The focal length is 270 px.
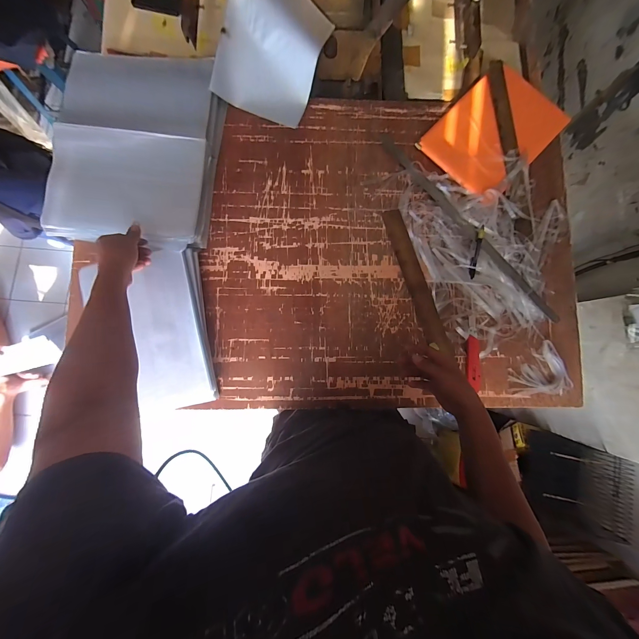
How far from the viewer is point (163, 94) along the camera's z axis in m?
0.634

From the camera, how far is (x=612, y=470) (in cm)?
82.4

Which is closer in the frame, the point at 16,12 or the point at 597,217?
the point at 597,217

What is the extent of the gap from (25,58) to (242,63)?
4.650ft

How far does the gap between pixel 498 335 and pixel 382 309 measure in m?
0.288

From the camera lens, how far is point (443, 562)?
0.196m

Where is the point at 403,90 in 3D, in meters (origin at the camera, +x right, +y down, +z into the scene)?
(0.227, -0.620, 0.731)

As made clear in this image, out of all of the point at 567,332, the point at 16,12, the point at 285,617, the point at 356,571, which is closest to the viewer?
the point at 285,617

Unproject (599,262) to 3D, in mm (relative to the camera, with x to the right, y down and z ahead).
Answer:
(958, -196, 923)

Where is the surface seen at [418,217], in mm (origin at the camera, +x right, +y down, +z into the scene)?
(241, -249, 657)

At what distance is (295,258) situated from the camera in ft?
2.148

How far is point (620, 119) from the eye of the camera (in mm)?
984

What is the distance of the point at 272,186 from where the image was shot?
0.673 metres

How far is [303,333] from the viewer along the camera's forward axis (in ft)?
2.085

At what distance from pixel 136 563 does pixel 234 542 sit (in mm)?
62

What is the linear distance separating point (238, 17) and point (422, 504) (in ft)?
3.228

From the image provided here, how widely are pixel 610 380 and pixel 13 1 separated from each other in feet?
9.174

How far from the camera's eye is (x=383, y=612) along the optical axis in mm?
158

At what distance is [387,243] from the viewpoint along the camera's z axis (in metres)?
0.668

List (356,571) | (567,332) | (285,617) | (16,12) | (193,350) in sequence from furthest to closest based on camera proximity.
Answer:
(16,12), (567,332), (193,350), (356,571), (285,617)

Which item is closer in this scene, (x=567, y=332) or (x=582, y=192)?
(x=567, y=332)

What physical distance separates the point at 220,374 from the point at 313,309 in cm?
26.2

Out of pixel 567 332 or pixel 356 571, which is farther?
pixel 567 332
